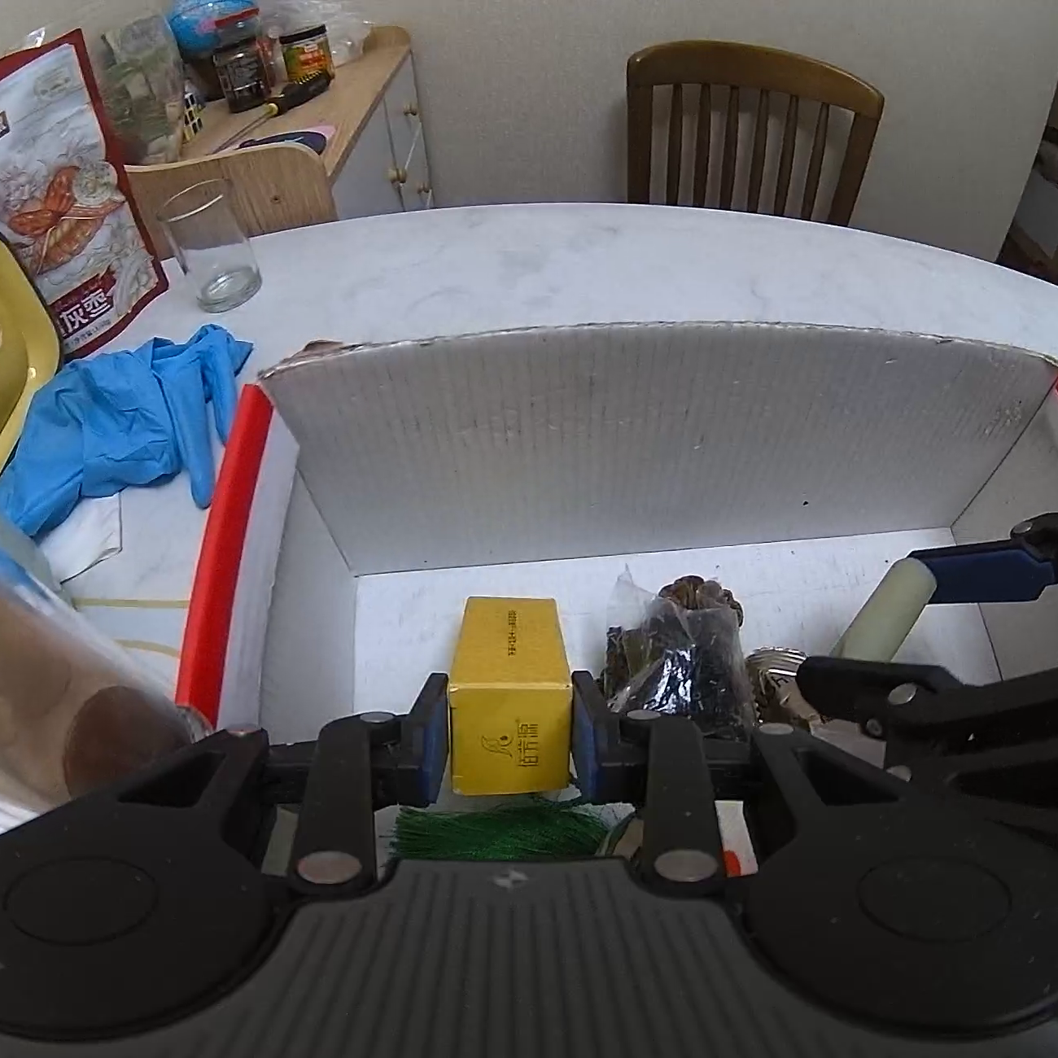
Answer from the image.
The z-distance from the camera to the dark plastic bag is 181mm.
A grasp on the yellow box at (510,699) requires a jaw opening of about 27mm.
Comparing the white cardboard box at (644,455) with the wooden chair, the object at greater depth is the wooden chair.
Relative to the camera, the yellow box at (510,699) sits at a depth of 131mm.
